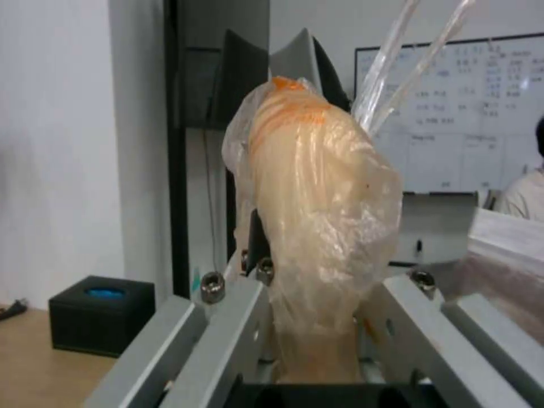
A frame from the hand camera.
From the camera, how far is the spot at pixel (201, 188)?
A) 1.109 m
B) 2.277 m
A
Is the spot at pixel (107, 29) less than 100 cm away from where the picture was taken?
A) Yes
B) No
A
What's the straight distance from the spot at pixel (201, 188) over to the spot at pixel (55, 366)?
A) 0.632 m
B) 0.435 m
A
